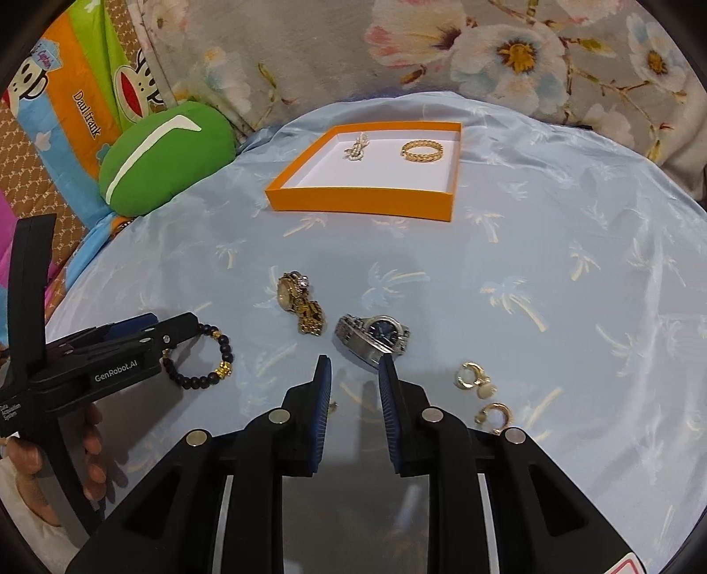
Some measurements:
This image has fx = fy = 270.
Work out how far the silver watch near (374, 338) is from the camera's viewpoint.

Measured from the camera, the silver watch near (374, 338) is 151 mm away.

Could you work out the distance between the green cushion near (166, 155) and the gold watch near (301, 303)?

The green cushion near (166, 155) and the gold watch near (301, 303) are 527 mm apart.

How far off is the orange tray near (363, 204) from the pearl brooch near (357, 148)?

The pearl brooch near (357, 148) and the orange tray near (363, 204) are 166 mm apart.

